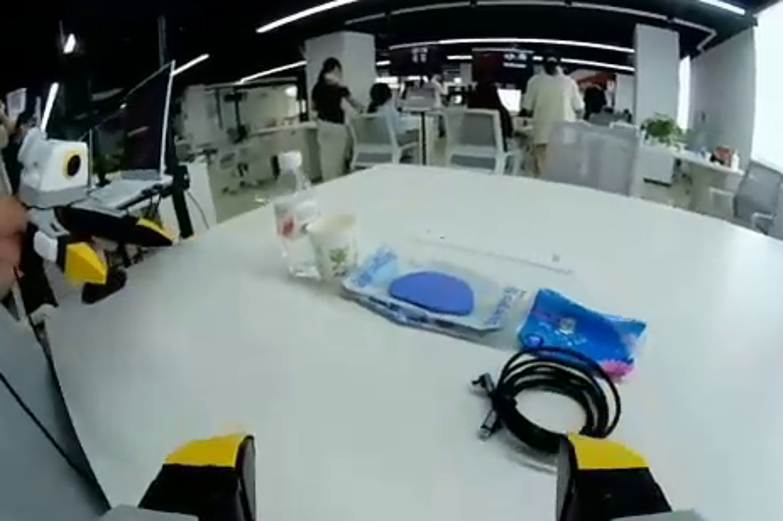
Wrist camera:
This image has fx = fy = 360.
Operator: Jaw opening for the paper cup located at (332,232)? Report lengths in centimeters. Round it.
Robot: 6cm
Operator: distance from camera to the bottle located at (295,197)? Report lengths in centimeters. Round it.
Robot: 45cm
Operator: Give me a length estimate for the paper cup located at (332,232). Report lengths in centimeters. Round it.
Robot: 10cm
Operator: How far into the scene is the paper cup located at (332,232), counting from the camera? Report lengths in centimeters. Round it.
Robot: 44cm
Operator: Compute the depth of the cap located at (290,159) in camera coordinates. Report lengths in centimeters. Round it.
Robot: 44cm
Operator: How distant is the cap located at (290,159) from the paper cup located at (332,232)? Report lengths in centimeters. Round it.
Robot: 12cm
